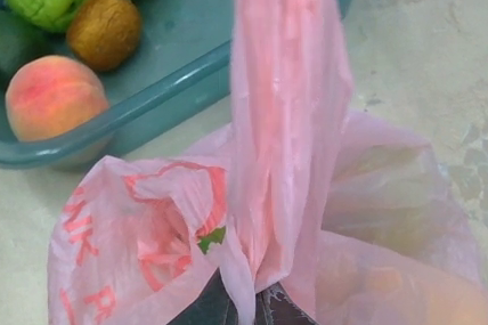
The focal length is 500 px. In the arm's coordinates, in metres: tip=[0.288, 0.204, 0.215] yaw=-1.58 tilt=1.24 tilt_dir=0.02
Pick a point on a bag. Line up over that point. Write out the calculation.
Bag: at (303, 203)
Spot straight below the gripper: (247, 275)
Gap right in the picture ≈ 0.017 m
Gap up in the picture ≈ 0.007 m
Picture right, in the arm's axes = (cos(yaw), sin(yaw)) = (cos(-1.58), sin(-1.58)) = (-0.009, -1.000)
Picture up, in the arm's axes = (-sin(yaw), cos(yaw)) = (1.000, -0.009)
Move = gap right × picture right + gap up × picture up = 0.017 × (-0.009, -1.000) + 0.007 × (1.000, -0.009) = (0.007, -0.017) m
Target = tip + move = (0.288, 0.204) + (0.007, -0.017) = (0.295, 0.187) m
Distance to move = √(0.007² + (-0.017)²) = 0.018 m
Already lined up (within 0.02 m)? 0.018 < 0.02, so yes
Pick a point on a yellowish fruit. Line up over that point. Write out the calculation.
Yellowish fruit: at (105, 26)
Spot straight below the gripper: (247, 275)
Gap right in the picture ≈ -0.132 m
Gap up in the picture ≈ 0.247 m
Picture right, in the arm's axes = (cos(yaw), sin(yaw)) = (cos(-1.58), sin(-1.58)) = (-0.009, -1.000)
Picture up, in the arm's axes = (-sin(yaw), cos(yaw)) = (1.000, -0.009)
Move = gap right × picture right + gap up × picture up = -0.132 × (-0.009, -1.000) + 0.247 × (1.000, -0.009) = (0.248, 0.130) m
Target = tip + move = (0.288, 0.204) + (0.248, 0.130) = (0.536, 0.334) m
Distance to move = √(0.248² + 0.130²) = 0.280 m
Already lined up (within 0.02 m)? 0.280 ≥ 0.02, so no
